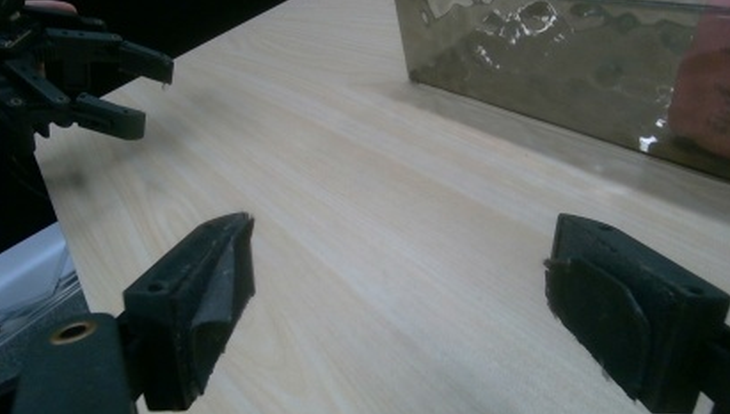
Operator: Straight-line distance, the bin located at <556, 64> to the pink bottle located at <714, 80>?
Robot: 6.7 centimetres.
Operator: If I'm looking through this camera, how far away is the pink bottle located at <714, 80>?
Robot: 15.8 centimetres.
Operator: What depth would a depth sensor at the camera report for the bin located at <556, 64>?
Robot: 20.5 centimetres.
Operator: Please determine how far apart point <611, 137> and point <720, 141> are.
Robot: 4.5 centimetres.
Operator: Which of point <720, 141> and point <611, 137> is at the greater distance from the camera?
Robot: Point <611, 137>.
